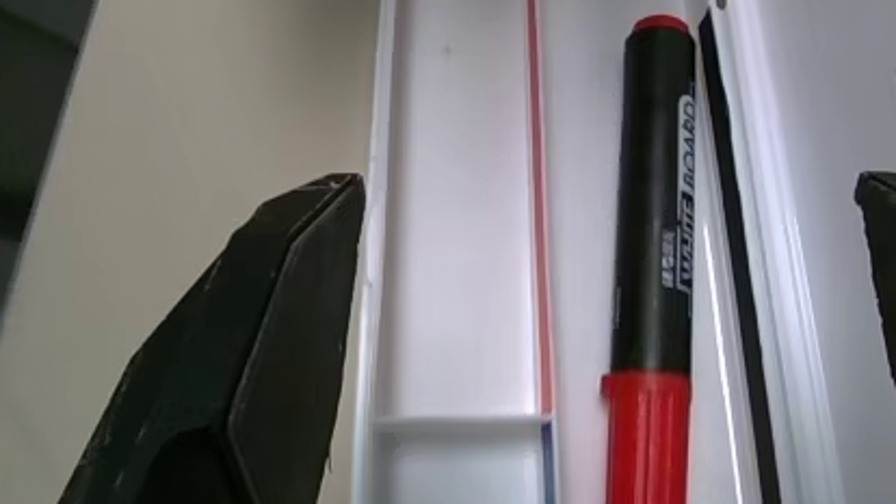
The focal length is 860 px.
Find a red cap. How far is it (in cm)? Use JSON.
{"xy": [648, 425], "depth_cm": 17.2}
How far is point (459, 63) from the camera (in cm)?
21.4
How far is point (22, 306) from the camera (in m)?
0.17
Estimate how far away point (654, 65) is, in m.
0.21
